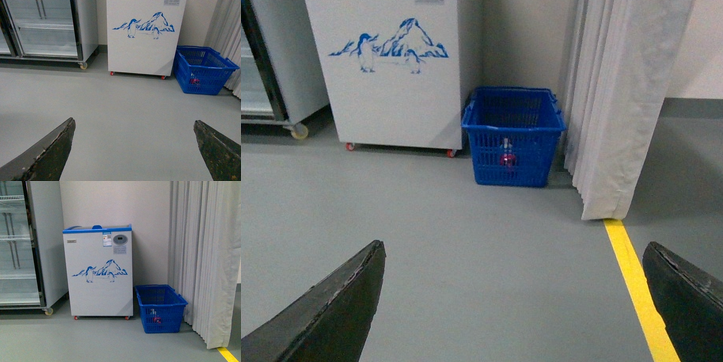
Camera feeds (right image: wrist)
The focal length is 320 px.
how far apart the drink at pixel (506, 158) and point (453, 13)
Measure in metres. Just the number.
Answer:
0.471
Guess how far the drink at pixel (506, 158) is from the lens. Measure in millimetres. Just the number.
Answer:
1053
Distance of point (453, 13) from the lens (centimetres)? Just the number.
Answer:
93.4
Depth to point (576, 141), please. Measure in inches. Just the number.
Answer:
40.6
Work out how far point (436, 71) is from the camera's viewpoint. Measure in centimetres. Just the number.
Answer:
103.2
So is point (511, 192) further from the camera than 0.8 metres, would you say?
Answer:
Yes
